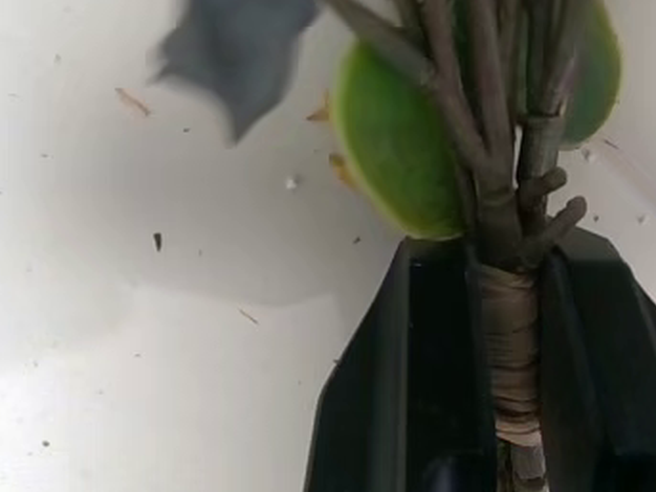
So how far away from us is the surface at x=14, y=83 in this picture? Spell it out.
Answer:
ten centimetres
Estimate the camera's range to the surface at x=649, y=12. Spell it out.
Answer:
eleven centimetres
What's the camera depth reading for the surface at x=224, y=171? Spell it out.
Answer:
ten centimetres
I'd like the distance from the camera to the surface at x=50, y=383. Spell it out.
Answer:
eleven centimetres
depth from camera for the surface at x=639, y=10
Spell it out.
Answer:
eleven centimetres
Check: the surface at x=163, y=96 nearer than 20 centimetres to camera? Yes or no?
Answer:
yes
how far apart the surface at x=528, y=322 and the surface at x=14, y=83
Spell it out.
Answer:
seven centimetres
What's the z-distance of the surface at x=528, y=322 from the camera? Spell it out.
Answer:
nine centimetres
